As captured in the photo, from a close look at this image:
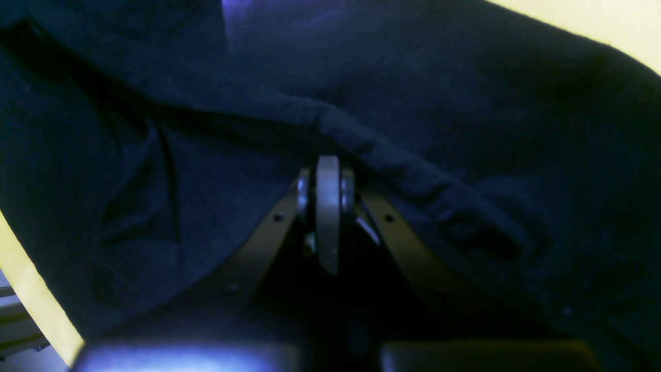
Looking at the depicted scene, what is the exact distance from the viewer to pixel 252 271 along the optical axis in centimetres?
6.3

